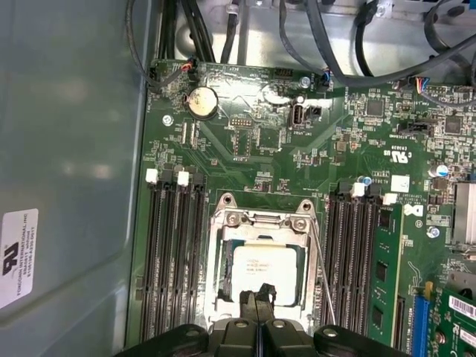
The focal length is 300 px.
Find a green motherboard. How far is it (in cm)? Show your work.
Position in the image: (285, 140)
Opposite edges: (137, 203), (453, 213)
Span in pixels = √((453 - 137)² + (213 - 203)²) = 316 px
Real span ≈ 22.6 cm
Distance = focal length × real span / span in pixels = 300 × 22.6 / 316 = 21.5 cm
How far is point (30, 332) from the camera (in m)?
0.107
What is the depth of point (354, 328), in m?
0.206
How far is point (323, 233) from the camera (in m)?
0.208
